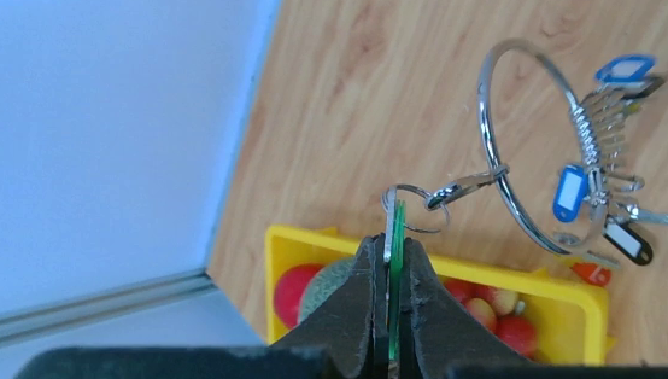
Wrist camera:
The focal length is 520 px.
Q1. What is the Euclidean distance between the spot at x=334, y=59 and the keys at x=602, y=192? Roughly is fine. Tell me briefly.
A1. It comes to 323 mm.

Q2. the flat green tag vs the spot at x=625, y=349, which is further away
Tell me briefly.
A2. The spot at x=625, y=349, by depth.

